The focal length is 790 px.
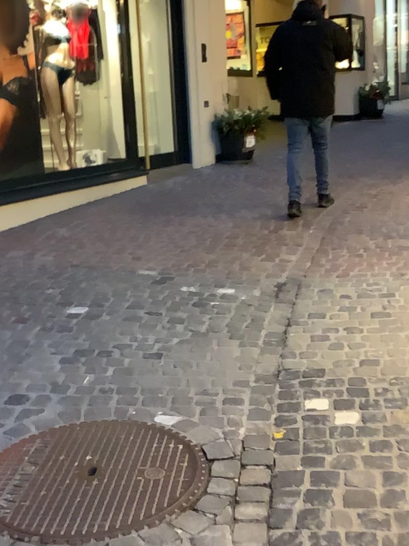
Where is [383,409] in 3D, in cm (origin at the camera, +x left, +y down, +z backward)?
(-63, 48, -285)

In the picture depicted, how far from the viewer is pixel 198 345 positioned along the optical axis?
3563mm

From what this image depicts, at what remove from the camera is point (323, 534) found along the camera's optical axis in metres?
2.17

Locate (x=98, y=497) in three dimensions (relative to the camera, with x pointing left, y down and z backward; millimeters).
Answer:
(315, 664, -2393)

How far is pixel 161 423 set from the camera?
112 inches

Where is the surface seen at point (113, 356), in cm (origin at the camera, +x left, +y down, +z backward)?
(40, 36, -346)

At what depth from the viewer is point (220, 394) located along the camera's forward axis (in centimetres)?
307

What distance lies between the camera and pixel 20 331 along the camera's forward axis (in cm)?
379

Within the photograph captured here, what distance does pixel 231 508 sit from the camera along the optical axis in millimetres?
2323

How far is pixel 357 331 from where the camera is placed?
3.64 meters

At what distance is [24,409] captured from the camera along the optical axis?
2984 millimetres

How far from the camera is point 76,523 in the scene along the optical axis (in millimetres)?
2267
